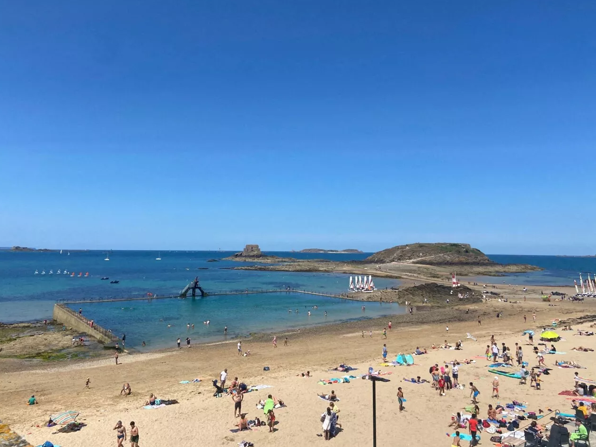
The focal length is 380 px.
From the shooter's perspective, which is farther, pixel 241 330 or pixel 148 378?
pixel 241 330

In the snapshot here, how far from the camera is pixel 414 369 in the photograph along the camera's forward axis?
2335 cm

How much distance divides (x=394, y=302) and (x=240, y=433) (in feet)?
169

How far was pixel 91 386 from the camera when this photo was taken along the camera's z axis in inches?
884

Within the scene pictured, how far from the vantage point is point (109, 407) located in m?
18.4

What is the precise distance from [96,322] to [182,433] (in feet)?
119

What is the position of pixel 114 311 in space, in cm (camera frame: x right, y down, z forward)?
(-2602, 1255, 5375)

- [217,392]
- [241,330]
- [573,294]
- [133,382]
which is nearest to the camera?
[217,392]

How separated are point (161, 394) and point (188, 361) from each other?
825cm

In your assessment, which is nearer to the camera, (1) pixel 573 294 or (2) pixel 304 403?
(2) pixel 304 403

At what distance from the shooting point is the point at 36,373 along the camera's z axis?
26080 millimetres

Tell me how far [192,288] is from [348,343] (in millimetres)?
42752

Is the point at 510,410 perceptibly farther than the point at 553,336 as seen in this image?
No

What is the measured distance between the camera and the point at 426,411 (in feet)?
55.2

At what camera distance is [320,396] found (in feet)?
61.4

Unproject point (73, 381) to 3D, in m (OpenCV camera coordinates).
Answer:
(-14.10, 9.96, 23.81)

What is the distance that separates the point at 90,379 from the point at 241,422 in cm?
1428

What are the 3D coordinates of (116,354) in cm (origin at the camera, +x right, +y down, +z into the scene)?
(-1372, 999, 2869)

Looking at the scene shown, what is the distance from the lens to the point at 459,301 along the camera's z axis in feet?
202

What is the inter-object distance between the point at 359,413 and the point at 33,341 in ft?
111

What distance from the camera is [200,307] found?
58.6 meters

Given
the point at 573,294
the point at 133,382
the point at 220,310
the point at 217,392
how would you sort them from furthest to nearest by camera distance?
the point at 573,294
the point at 220,310
the point at 133,382
the point at 217,392

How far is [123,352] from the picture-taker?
32.5 m
